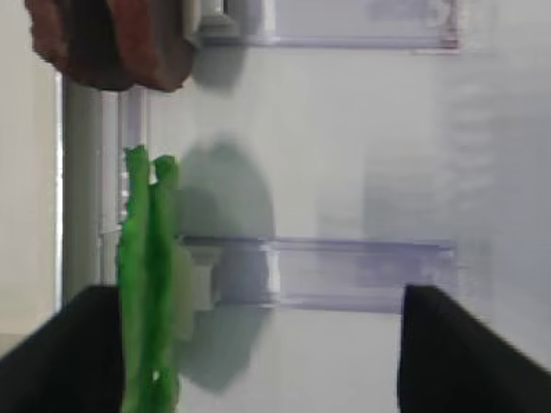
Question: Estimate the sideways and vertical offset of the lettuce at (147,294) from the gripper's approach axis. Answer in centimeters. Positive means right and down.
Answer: [-3.9, 5.3]

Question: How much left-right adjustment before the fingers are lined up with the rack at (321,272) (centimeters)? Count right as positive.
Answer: 3.0

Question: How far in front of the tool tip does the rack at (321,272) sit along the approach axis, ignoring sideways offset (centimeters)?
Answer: 18.6

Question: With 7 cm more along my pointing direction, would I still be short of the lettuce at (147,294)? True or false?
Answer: True

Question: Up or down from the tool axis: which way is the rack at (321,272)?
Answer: down

